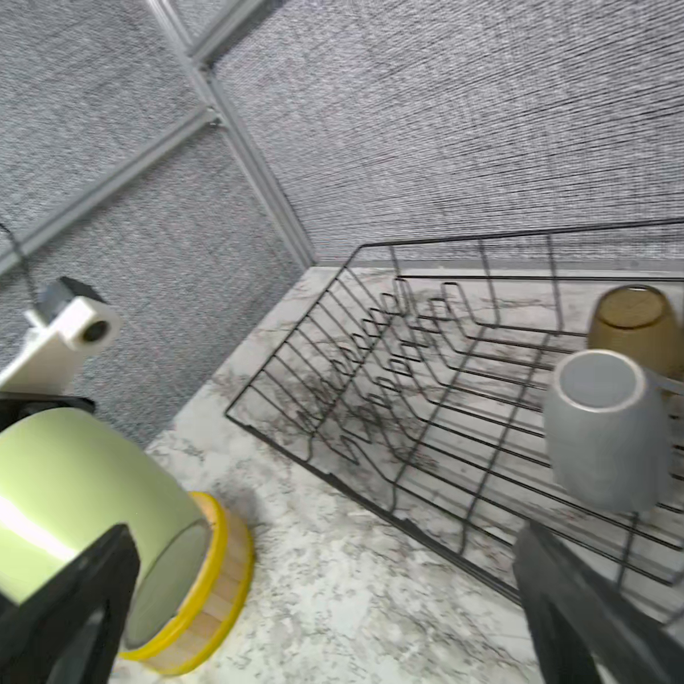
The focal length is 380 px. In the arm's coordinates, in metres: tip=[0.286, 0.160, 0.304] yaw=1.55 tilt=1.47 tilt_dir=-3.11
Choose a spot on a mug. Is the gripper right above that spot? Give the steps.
Mug: at (606, 421)
Going straight down, the gripper lands: below the picture
Error right in the picture ≈ 0.124 m
Error up in the picture ≈ 0.119 m
Picture right, in the arm's axes = (cos(yaw), sin(yaw)) = (cos(1.55), sin(1.55)) = (0.021, 1.000)
Picture up, in the arm's axes = (-sin(yaw), cos(yaw)) = (-1.000, 0.021)
Move = error right · picture right + error up · picture up = 0.124 · (0.021, 1.000) + 0.119 · (-1.000, 0.021) = (-0.116, 0.126) m
New position = tip + move = (0.286, 0.160) + (-0.116, 0.126) = (0.170, 0.286) m
Distance to move = √((-0.116)² + 0.126²) = 0.171 m
Lined up (within 0.02 m)? 0.171 ≥ 0.02, so no
